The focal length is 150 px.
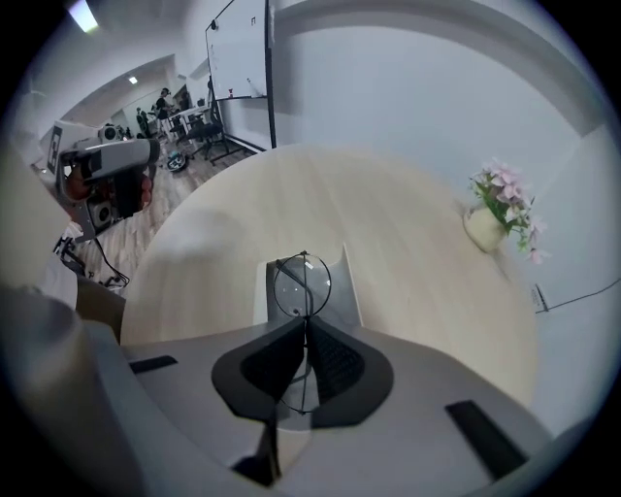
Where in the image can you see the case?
(335, 281)

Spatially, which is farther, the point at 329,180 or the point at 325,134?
the point at 325,134

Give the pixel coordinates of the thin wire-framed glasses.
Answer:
(304, 283)

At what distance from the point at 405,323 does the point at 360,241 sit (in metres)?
0.120

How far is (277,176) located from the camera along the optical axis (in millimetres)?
275

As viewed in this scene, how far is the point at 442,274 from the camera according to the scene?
0.182 metres

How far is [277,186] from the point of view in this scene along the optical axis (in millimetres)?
254

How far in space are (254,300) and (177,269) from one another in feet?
0.400

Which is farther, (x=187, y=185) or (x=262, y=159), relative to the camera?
(x=187, y=185)

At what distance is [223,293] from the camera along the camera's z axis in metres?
0.146

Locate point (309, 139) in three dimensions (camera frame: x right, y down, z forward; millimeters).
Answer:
(-16, -906, 1072)

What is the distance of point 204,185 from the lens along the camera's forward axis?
10.01 inches

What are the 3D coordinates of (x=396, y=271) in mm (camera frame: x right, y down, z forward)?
(114, 33, 178)

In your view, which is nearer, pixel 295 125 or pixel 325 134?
pixel 325 134

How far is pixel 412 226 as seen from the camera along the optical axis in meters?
0.229

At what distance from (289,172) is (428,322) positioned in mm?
348

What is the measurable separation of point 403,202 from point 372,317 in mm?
242

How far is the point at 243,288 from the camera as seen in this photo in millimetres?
151

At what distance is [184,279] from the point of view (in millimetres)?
148
